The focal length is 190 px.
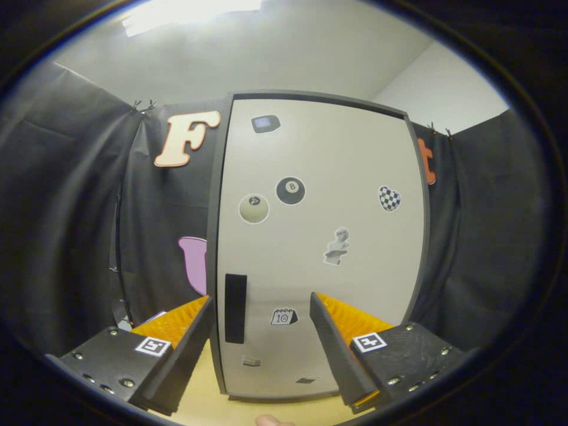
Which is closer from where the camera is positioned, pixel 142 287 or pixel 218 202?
pixel 218 202

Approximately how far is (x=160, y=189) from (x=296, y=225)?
0.62 m

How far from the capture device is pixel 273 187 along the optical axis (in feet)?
0.87

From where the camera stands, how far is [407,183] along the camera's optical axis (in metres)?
0.28

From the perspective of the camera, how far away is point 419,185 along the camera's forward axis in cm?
28.6

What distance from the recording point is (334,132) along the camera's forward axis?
280mm

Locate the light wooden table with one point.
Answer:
(203, 408)

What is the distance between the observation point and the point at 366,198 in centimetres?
27.4

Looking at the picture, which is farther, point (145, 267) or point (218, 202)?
point (145, 267)

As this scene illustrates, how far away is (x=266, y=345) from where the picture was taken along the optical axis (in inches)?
9.64

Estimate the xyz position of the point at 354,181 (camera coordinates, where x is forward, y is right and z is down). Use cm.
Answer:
(27.5, 10.7, -5.5)

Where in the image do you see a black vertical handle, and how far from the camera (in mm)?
[235, 307], 245 mm

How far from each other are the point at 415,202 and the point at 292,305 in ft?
0.92

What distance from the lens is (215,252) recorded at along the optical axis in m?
0.25

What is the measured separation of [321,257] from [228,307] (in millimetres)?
161

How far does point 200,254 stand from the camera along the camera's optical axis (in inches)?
23.56

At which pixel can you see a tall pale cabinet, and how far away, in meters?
(318, 236), 0.264 meters

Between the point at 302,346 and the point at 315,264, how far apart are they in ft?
0.56

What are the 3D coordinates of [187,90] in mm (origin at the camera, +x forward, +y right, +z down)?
(1187, -775, -1224)

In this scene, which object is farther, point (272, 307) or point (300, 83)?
point (300, 83)
